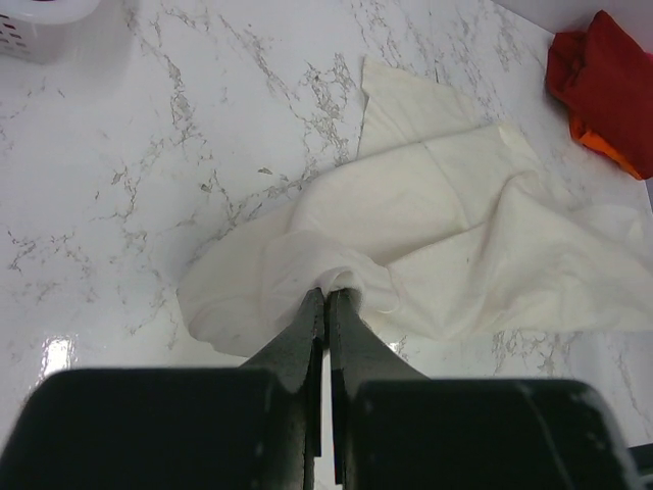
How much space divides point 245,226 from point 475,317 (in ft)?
0.917

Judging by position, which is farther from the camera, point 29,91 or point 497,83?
point 497,83

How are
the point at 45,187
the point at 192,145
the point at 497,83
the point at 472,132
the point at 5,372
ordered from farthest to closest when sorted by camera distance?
1. the point at 497,83
2. the point at 472,132
3. the point at 192,145
4. the point at 45,187
5. the point at 5,372

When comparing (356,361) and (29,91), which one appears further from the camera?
(29,91)

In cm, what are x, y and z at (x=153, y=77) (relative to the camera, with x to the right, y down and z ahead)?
(-16.6, -15.8, 36.9)

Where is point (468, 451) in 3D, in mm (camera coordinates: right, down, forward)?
(10, 15, 30)

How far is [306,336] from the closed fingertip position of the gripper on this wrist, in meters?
0.053

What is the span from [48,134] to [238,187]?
0.156 metres

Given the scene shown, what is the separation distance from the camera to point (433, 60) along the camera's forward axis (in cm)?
55.7

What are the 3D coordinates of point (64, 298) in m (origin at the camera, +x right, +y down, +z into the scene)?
(-0.201, 0.039, 0.298)

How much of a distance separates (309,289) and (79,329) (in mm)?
242

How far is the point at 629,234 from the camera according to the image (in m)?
0.617

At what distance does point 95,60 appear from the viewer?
1.143 feet

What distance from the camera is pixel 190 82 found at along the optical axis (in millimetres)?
384

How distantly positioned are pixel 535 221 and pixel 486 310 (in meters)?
0.153

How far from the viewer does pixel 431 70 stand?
0.550 meters

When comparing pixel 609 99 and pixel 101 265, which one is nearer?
pixel 101 265

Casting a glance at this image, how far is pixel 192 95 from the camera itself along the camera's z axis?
38.2 cm

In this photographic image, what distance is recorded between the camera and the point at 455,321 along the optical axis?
440 mm

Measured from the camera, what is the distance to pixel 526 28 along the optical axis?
2.287 feet

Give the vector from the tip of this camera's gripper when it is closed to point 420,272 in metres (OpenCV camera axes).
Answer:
(0.097, 0.008, 0.277)

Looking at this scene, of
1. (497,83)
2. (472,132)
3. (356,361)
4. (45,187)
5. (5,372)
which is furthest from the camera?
(497,83)

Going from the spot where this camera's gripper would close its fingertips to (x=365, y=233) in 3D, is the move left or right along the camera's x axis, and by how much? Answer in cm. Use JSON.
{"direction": "right", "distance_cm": 3.7}

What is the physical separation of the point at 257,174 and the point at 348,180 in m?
0.093

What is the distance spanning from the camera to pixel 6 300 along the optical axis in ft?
0.925

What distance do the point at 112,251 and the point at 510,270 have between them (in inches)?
17.17

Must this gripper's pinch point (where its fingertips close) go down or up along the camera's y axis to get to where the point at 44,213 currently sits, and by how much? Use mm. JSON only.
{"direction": "up", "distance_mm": 44}
